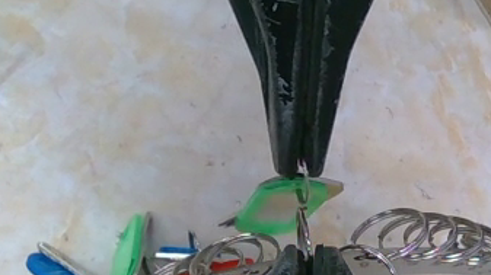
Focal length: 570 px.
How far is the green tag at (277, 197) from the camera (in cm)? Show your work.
Actual size ~ 1.3 cm
Edge pixels: (265, 182), (295, 218)
Apparent size = sqrt((295 - 265)**2 + (218 - 182)**2) = 47 px
Depth = focal length * actual size / apparent size = 570 * 1.3 / 47 = 15.8 cm
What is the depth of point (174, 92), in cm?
26.9
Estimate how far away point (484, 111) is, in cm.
33.1
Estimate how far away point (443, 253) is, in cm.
15.2
